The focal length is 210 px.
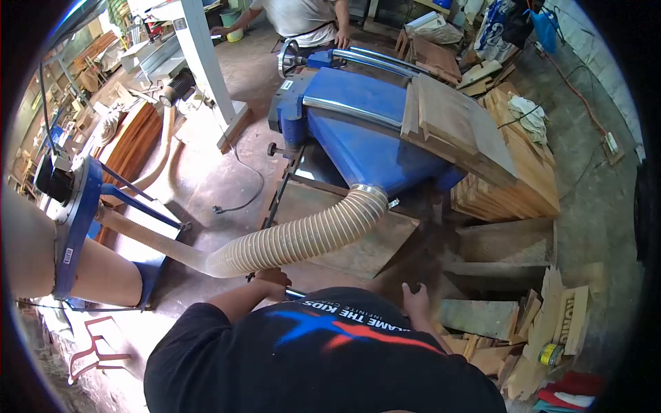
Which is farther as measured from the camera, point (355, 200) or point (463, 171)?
point (463, 171)

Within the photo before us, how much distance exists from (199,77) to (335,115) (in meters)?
1.224

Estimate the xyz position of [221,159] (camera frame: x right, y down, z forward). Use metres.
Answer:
(-0.910, -0.466, 1.650)

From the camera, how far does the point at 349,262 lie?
1.331m

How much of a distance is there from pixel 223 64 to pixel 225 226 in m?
2.455

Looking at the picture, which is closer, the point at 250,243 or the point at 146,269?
the point at 250,243

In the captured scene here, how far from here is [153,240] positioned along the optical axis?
904 millimetres

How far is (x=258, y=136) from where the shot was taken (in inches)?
69.96

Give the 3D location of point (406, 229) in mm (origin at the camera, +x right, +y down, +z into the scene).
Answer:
(414, 81, 1040)

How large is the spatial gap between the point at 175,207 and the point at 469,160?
195.8 centimetres

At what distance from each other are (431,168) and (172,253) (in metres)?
1.251

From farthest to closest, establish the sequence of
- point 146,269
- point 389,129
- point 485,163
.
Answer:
point 146,269 → point 389,129 → point 485,163

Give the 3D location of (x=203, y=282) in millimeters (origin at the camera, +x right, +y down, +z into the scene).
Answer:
(-869, 493, 1274)

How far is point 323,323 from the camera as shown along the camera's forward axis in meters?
0.259

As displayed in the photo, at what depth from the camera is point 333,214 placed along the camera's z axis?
1.727ft

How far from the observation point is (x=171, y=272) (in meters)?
1.235

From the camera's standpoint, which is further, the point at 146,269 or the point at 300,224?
the point at 146,269

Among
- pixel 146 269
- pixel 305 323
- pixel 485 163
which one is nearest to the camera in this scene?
pixel 305 323

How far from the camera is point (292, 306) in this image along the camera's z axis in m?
0.285

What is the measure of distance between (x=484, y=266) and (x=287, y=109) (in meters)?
1.522

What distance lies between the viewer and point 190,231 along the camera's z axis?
1419mm

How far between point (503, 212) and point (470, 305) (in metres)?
0.631

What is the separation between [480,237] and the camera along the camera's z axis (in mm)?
1209
